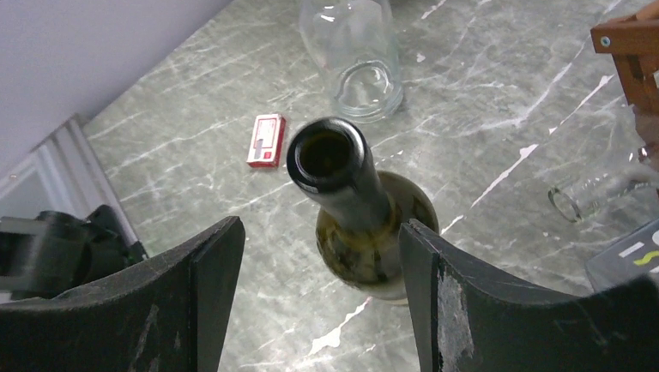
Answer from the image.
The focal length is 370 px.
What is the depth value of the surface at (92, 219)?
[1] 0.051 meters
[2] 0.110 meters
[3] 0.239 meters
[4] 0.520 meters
4
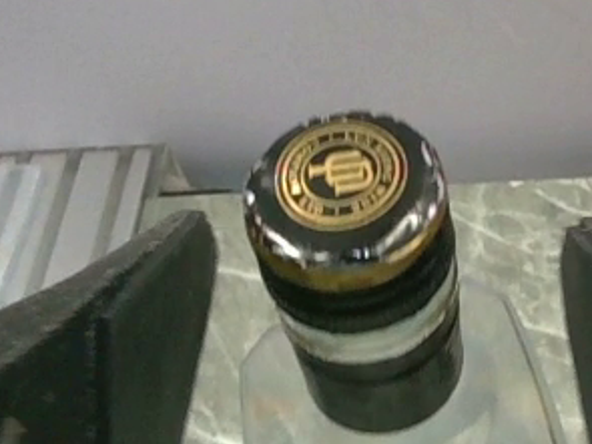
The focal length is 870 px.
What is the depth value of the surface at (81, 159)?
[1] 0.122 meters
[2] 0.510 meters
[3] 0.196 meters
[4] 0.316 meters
2
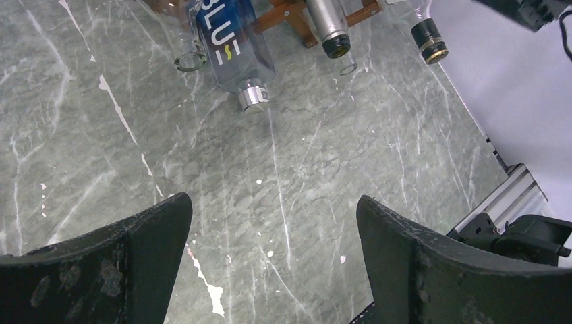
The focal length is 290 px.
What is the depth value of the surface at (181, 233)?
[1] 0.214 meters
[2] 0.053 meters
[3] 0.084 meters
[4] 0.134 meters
4
